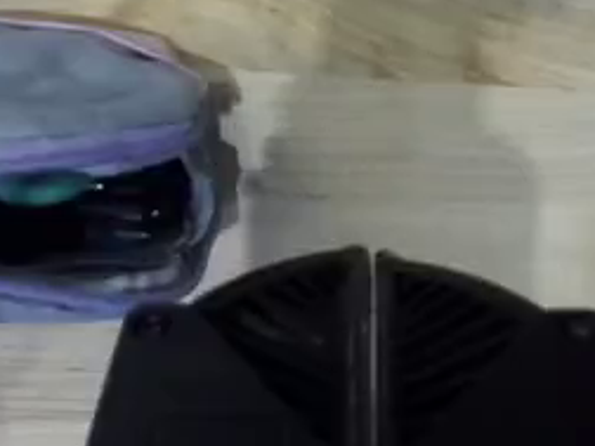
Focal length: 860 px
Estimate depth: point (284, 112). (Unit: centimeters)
31.9
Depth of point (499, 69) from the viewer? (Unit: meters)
0.320
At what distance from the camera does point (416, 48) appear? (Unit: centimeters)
31.7
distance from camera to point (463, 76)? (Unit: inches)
12.6
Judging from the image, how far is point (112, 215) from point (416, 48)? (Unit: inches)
4.9
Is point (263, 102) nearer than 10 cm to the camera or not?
no
